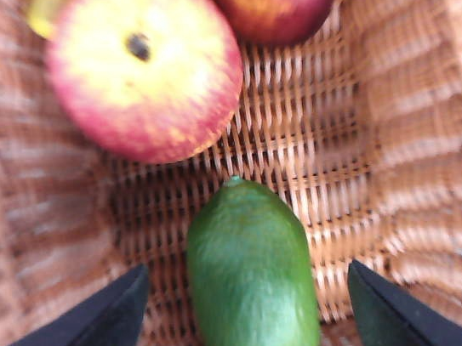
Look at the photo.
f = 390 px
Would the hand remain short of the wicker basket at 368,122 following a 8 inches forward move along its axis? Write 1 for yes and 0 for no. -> 0
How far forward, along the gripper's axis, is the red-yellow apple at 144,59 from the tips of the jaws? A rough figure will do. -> 1 inch
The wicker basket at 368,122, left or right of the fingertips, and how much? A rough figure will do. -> right 2 inches
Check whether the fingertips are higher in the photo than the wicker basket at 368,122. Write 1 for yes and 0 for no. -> 0
